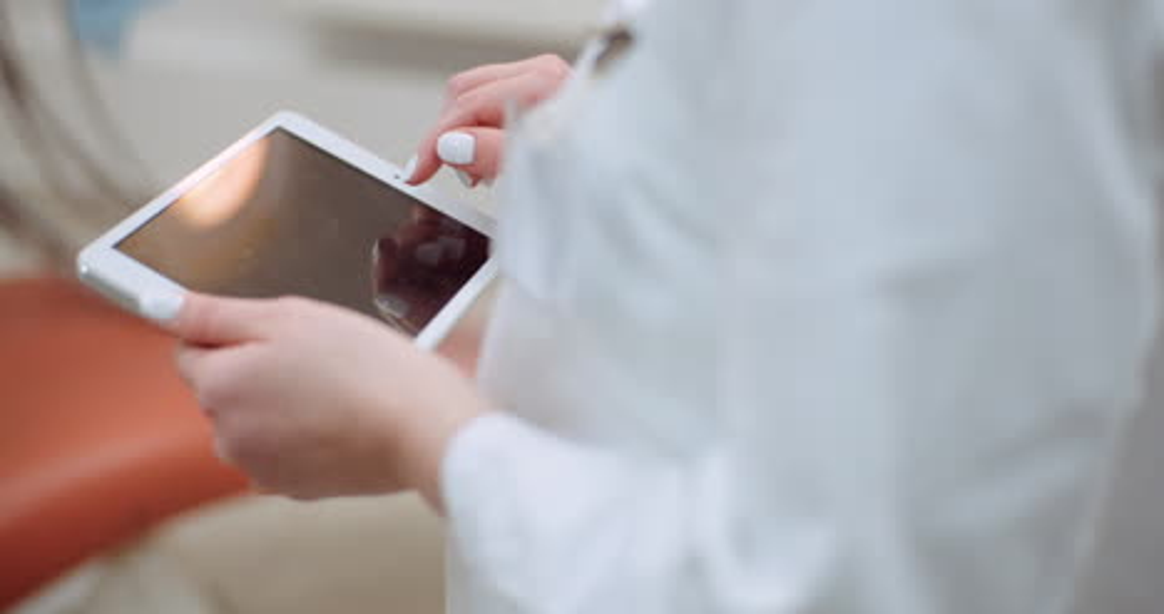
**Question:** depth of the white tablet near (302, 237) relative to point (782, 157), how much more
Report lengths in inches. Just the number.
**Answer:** 10.7

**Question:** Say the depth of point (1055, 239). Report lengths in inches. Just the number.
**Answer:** 21.3

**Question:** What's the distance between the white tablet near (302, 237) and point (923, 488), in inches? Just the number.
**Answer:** 14.6

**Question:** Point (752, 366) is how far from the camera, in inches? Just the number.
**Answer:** 22.1

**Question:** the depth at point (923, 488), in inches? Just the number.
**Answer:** 21.8

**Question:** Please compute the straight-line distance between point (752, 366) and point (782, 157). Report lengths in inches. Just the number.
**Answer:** 2.8

